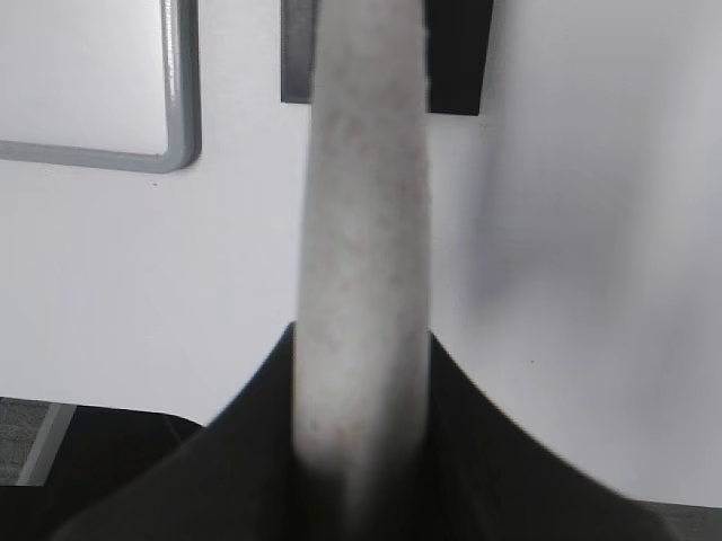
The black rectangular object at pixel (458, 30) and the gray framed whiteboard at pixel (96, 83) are 14.3 cm apart.
